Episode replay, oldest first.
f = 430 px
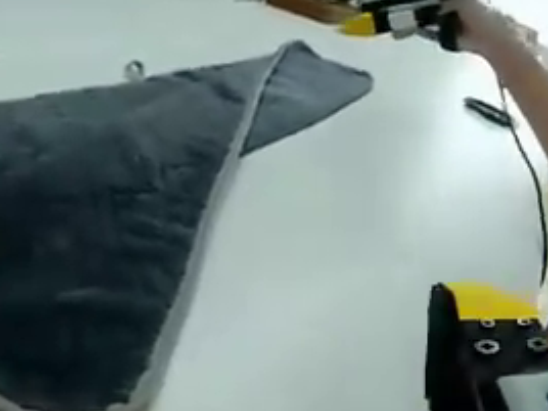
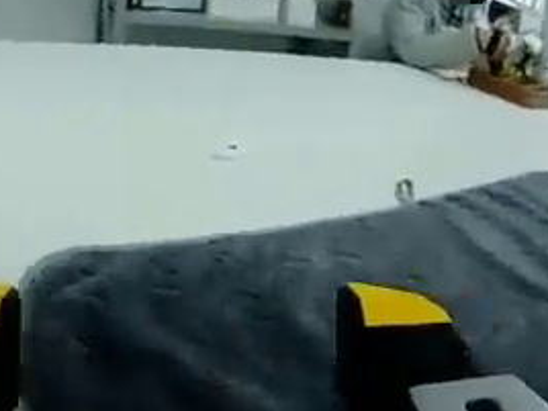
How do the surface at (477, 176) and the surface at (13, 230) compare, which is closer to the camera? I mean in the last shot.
The surface at (13, 230).
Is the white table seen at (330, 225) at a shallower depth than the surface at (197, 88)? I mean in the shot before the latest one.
Yes.
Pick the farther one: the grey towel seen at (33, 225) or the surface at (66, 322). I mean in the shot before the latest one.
The grey towel seen at (33, 225).
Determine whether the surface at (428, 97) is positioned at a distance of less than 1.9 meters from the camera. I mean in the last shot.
Yes.
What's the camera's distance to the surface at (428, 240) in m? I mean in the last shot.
Around 0.359 meters.
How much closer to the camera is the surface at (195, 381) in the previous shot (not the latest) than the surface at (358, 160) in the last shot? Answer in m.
0.337 meters.
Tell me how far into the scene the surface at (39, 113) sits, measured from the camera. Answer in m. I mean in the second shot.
Around 0.462 meters.
